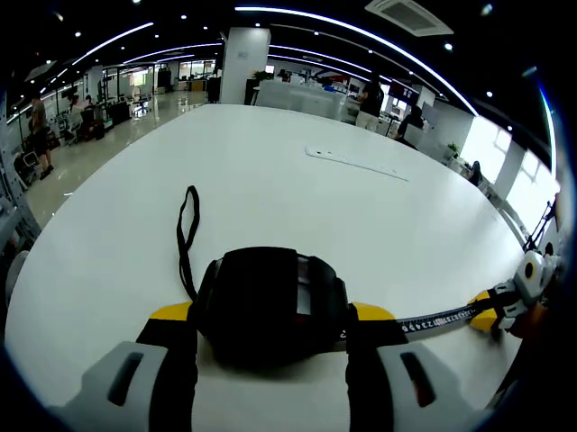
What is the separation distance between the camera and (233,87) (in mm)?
3879

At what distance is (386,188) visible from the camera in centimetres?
35.3

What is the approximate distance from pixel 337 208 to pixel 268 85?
3.056 ft

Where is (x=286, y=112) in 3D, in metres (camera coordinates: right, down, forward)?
(0.023, -0.492, 0.777)

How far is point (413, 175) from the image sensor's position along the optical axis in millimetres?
481

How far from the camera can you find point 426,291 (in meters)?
0.172

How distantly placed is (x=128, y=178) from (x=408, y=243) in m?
0.460

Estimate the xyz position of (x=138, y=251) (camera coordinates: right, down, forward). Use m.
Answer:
(-0.148, 0.033, 0.154)

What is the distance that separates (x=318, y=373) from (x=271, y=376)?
0.115 ft

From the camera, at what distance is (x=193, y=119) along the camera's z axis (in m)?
0.534

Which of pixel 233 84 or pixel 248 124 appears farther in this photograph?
pixel 233 84

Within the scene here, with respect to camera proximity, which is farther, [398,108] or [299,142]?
[398,108]

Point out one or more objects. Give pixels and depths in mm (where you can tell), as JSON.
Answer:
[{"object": "blade", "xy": [443, 319]}, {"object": "white power strip", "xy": [357, 164], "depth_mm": 419}, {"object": "black tape measure case", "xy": [271, 301], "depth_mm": 68}]

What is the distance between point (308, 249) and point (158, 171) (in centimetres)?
27.2

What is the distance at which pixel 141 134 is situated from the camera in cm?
226.1

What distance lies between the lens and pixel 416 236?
0.249 m

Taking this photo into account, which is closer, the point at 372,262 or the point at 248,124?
the point at 372,262

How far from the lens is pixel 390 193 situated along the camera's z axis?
1.121ft
